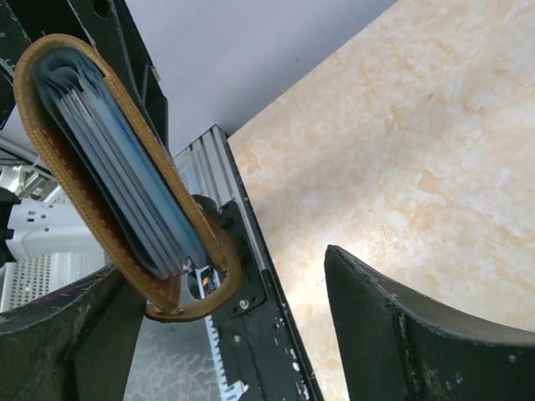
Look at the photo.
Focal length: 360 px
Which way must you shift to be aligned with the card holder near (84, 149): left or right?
left

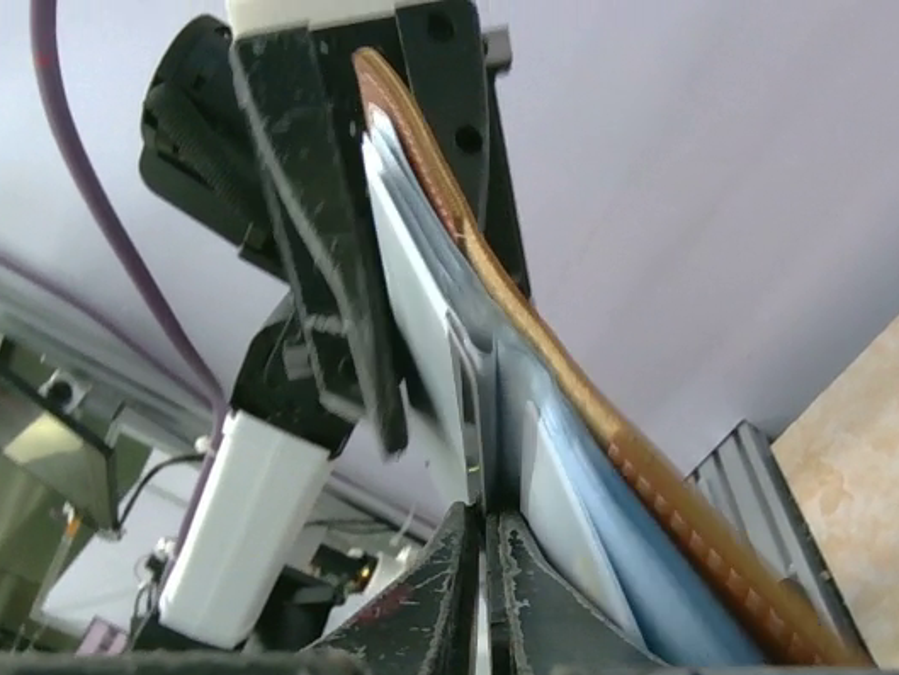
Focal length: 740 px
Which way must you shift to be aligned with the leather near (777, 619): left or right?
right

